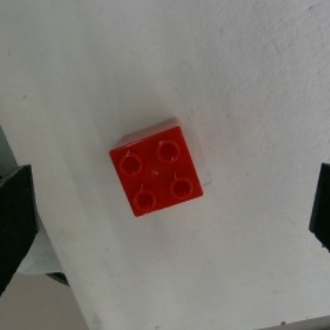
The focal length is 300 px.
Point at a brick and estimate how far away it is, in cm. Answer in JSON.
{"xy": [157, 178], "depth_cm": 12.5}
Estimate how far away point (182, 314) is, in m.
0.183
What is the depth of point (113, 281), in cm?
18.0
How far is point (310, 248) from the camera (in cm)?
17.0
